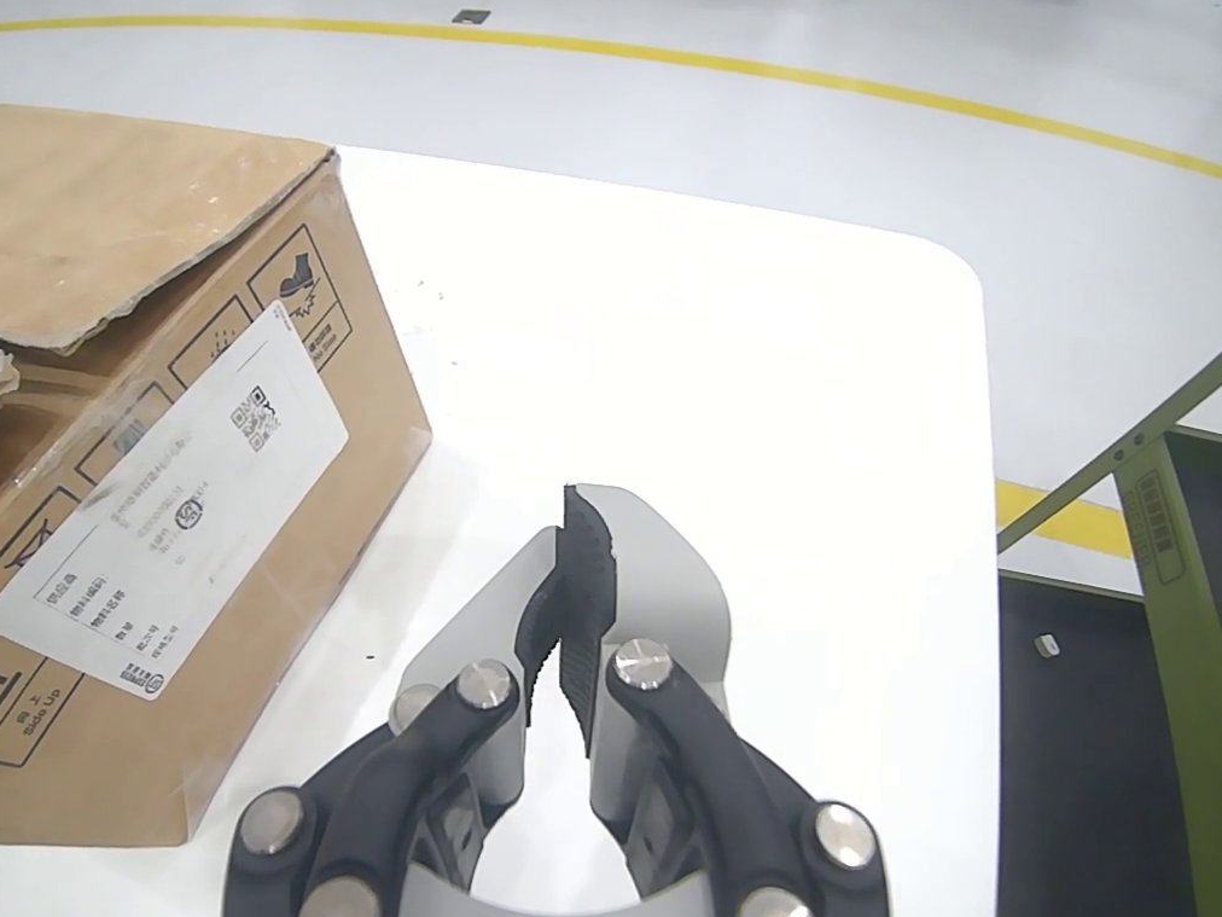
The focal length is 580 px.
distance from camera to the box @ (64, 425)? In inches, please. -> 5.8
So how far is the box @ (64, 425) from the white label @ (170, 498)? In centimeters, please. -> 3.9
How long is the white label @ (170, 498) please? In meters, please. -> 0.125
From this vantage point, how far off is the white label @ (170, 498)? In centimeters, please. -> 18.2
